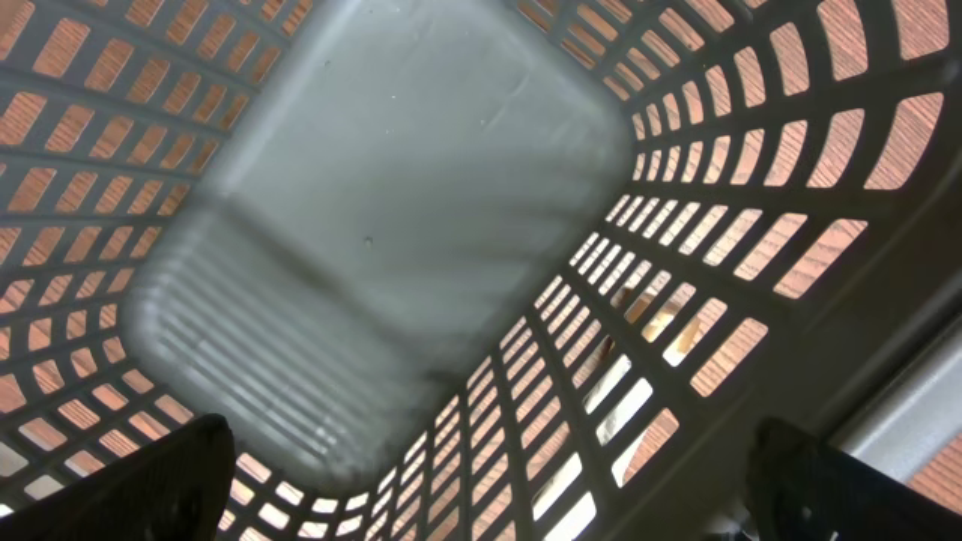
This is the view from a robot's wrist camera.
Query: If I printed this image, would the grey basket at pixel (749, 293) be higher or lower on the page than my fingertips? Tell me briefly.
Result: The grey basket at pixel (749, 293) is higher in the image.
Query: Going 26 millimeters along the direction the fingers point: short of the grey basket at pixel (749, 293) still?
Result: Yep.
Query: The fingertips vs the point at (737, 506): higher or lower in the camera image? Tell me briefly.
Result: In the camera image, the fingertips appear higher than the point at (737, 506).
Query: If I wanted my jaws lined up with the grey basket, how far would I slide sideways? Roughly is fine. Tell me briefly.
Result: 85 millimeters right, approximately.
